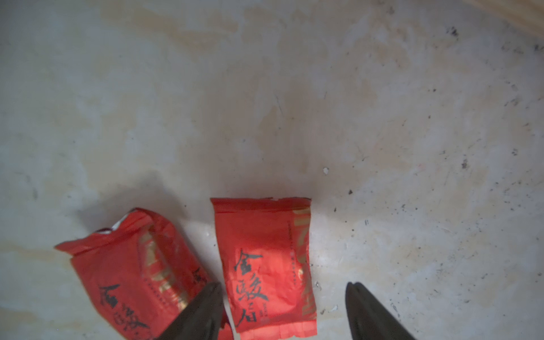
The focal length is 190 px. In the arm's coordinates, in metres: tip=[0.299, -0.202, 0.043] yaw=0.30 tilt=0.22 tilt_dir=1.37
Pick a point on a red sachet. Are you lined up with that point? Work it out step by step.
Red sachet: at (261, 228)
Going straight down, the gripper lands at: (276, 270)
Error right in the image ≈ -0.007 m
Error up in the image ≈ 0.023 m
Image right, in the arm's axes = (cos(yaw), sin(yaw)) = (cos(0.30), sin(0.30)) = (0.955, 0.296)
Image up, in the arm's axes = (-sin(yaw), cos(yaw)) = (-0.296, 0.955)
Move = error right × image right + error up × image up = -0.007 × (0.955, 0.296) + 0.023 × (-0.296, 0.955) = (-0.013, 0.020) m
Target = tip + move = (0.299, -0.202) + (-0.013, 0.020) = (0.286, -0.182) m
Distance to move = √((-0.013)² + 0.020²) = 0.024 m
Lined up (within 0.02 m)? 0.024 ≥ 0.02, so no
